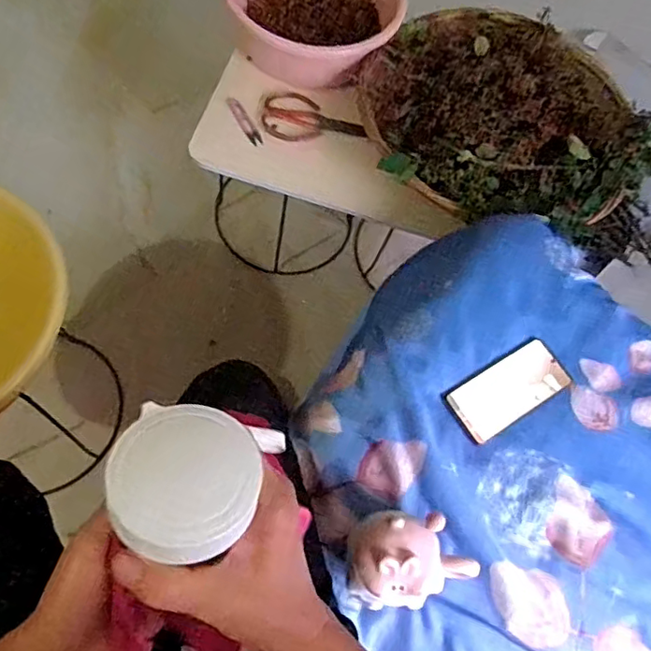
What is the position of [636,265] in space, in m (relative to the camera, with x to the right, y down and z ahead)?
(0.779, -0.151, 1.432)

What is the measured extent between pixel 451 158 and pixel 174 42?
1.328 meters

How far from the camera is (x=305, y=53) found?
1.018 metres

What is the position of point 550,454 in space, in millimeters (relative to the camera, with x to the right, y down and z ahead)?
(273, 156, 695)

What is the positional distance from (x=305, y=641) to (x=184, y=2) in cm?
198.9

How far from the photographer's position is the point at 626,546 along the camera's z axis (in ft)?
2.161

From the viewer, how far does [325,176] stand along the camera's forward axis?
978mm

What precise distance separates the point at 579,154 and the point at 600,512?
58.2 centimetres

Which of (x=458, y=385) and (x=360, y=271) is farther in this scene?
(x=360, y=271)

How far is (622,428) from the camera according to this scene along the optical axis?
2.340ft

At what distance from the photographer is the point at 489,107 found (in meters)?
0.943

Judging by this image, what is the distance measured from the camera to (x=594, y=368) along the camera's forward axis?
73.9 cm

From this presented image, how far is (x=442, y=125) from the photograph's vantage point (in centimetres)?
95.1

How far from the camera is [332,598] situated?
1.985ft

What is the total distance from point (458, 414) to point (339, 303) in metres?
0.697

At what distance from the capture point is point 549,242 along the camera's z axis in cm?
80.9

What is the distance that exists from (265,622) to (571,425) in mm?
528

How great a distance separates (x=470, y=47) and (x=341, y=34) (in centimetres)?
25.2

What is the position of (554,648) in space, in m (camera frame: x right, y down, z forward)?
(0.246, 0.347, 0.615)

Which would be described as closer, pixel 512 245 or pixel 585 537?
pixel 585 537

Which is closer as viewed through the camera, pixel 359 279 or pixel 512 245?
pixel 512 245

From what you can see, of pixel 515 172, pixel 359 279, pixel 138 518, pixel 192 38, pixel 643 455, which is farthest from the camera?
pixel 192 38

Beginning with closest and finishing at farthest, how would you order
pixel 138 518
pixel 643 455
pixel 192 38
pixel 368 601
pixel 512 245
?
pixel 138 518
pixel 368 601
pixel 643 455
pixel 512 245
pixel 192 38
